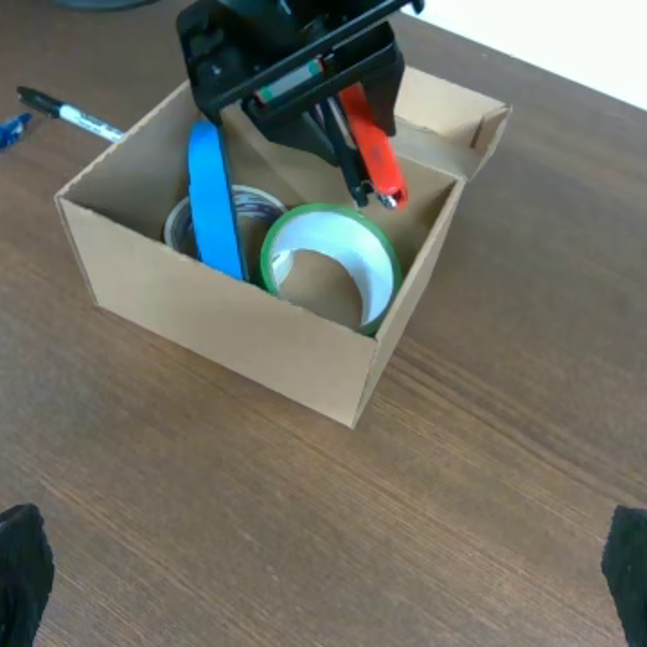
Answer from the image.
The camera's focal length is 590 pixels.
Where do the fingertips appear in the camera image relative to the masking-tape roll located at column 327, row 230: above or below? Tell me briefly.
The fingertips appear below the masking-tape roll located at column 327, row 230 in the camera image.
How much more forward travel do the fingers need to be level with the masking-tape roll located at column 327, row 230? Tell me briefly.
Estimated 29.6 centimetres.
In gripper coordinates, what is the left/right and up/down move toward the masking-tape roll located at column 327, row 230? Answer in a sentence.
It's 0.5 centimetres left and 3.2 centimetres down.
